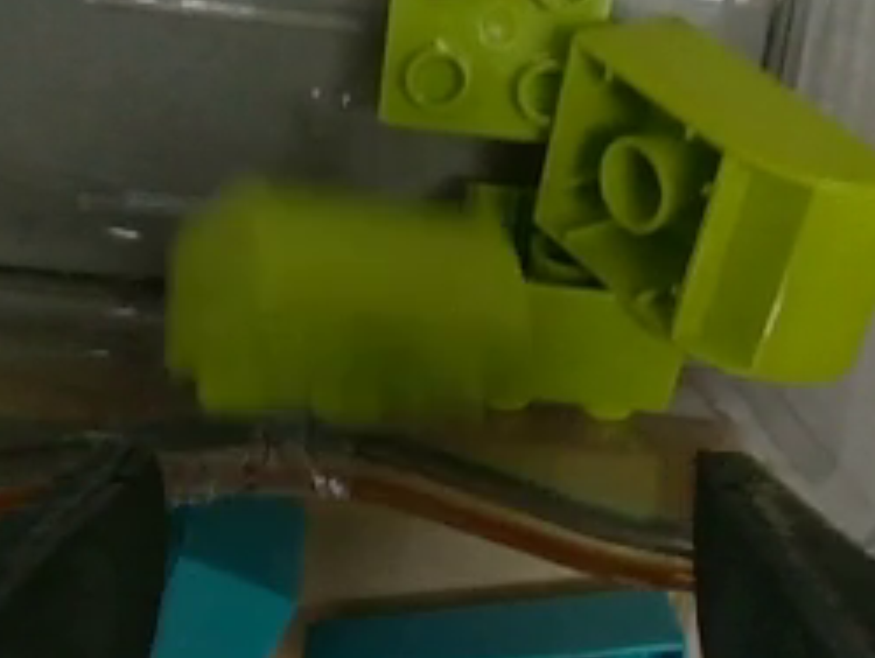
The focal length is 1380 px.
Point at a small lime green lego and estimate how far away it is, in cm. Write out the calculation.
Location: (705, 190)
Edge pixels: (637, 315), (788, 88)
Size in the image = √((788 − 637)² + (315 − 88)²) = 273 px
Real size ≈ 3.7 cm
Distance from the camera = focal length × real size ÷ size in the image = 1380 × 3.7 ÷ 273 = 18.7 cm
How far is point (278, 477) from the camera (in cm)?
19.2
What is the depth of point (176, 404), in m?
0.205
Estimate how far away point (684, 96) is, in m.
0.180
